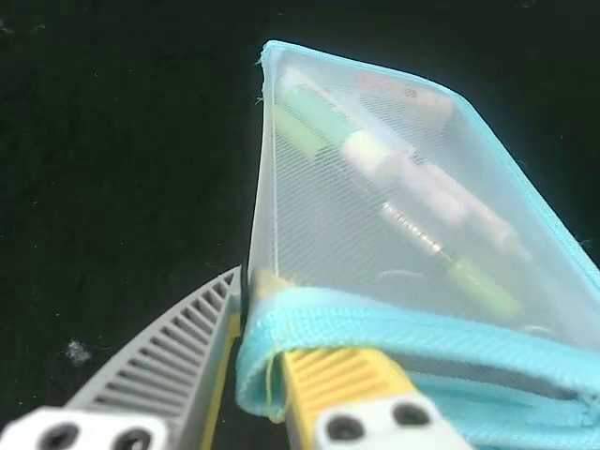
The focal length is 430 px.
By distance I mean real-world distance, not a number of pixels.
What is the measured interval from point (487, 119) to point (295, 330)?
0.254 meters

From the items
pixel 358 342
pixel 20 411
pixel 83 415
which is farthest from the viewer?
pixel 20 411

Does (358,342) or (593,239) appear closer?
(358,342)

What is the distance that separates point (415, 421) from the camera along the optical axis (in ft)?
0.252

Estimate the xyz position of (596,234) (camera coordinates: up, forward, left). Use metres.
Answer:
(-0.010, 0.277, -0.199)

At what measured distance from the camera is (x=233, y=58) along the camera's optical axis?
0.279 m

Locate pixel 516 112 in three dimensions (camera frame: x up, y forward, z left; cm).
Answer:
(7.4, 29.7, -15.7)

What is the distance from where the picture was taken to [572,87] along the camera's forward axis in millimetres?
309

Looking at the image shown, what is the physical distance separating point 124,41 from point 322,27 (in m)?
0.132

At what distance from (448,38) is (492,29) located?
0.124 feet

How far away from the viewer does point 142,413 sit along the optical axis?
0.079 m

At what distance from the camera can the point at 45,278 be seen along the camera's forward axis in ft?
0.735

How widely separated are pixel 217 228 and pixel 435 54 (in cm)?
19.7

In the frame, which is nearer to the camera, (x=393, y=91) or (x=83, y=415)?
(x=83, y=415)

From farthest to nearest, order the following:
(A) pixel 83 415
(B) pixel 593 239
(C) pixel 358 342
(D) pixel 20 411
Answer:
(B) pixel 593 239 > (D) pixel 20 411 > (C) pixel 358 342 > (A) pixel 83 415

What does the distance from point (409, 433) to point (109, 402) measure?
5.3 centimetres

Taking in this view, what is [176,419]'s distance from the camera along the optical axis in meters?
0.078

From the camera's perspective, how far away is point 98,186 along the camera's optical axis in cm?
24.2

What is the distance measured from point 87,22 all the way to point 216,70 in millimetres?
87

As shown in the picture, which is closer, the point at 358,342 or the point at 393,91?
the point at 358,342

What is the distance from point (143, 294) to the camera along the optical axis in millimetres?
228

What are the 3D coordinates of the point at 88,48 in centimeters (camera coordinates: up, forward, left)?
(10.7, 26.7, 12.5)

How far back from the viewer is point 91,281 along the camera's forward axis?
8.92 inches
